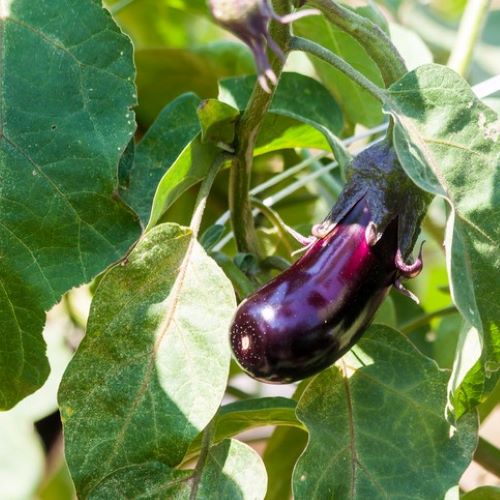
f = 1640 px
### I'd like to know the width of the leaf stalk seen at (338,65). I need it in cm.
0.6 cm

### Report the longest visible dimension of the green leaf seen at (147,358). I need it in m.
0.153 m

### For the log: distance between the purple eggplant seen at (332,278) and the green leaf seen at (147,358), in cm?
11.2 cm

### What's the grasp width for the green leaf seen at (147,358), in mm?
79 mm

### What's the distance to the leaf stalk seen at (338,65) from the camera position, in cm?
87.3 cm

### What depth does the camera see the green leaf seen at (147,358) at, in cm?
88.6 cm

